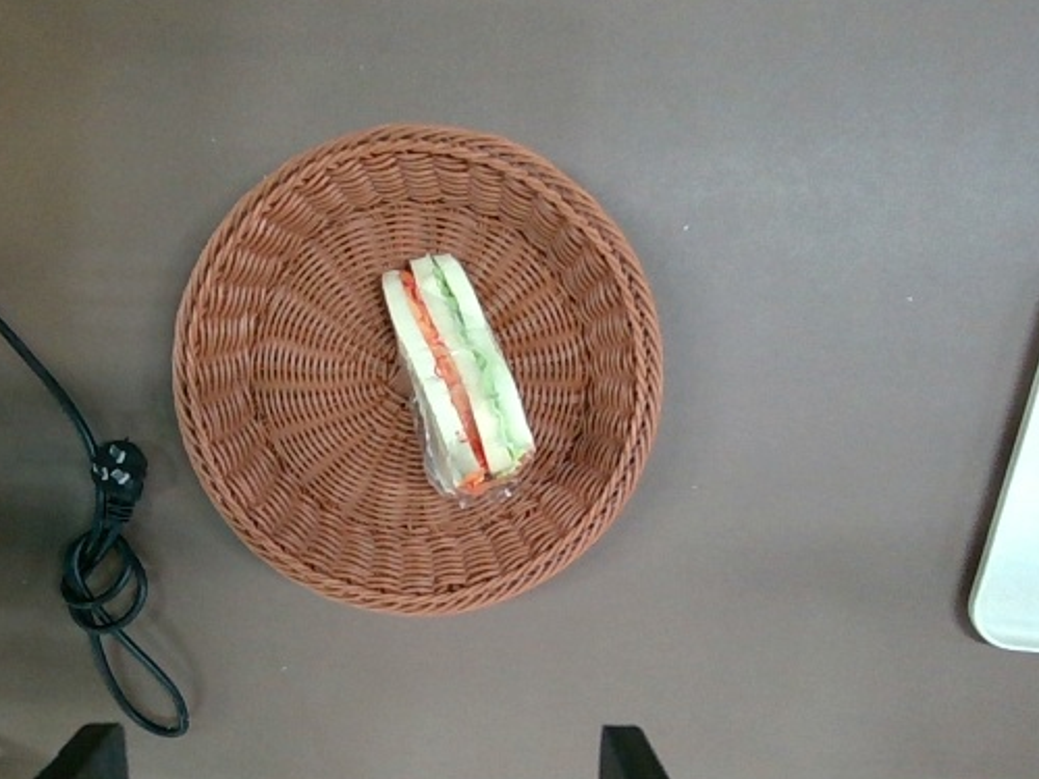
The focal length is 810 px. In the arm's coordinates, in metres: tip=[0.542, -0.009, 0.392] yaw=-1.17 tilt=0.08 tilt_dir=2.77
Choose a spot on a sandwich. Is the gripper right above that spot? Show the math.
Sandwich: pixel (458, 374)
Where the gripper would land: (434, 455)
Error right in the image ≈ 0.014 m
Error up in the image ≈ 0.046 m
Image right, in the arm's axes = (cos(yaw), sin(yaw)) = (cos(-1.17), sin(-1.17)) = (0.390, -0.921)
Image up, in the arm's axes = (-sin(yaw), cos(yaw)) = (0.921, 0.390)
Move = error right * image right + error up * image up = 0.014 * (0.390, -0.921) + 0.046 * (0.921, 0.390) = (0.048, 0.005) m
New position = tip + move = (0.542, -0.009) + (0.048, 0.005) = (0.590, -0.004) m
Distance to move = sqrt(0.048^2 + 0.005^2) = 0.048 m
Lined up (within 0.02 m)? 0.048 >= 0.02, so no
